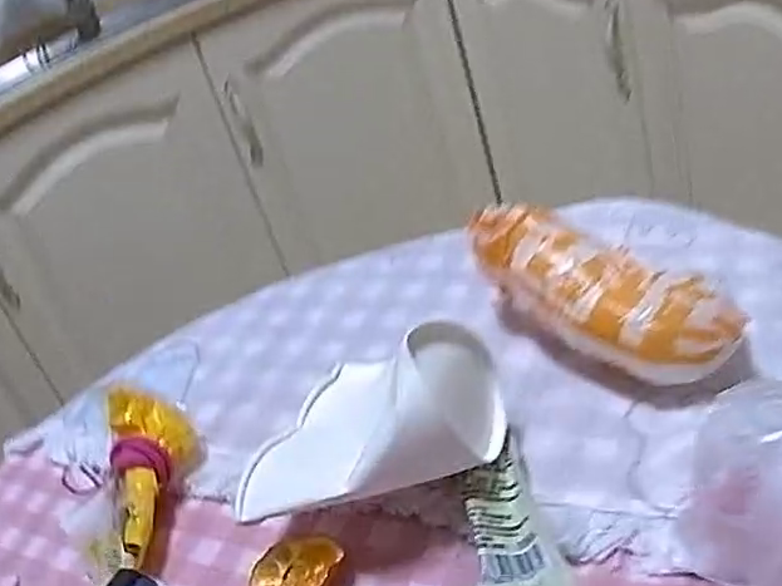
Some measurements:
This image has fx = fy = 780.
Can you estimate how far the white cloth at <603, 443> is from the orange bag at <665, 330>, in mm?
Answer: ~47 millimetres
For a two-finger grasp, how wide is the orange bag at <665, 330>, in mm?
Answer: The orange bag at <665, 330>: about 44 millimetres.
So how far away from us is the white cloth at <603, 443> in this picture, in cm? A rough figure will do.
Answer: I'd say 28 centimetres.
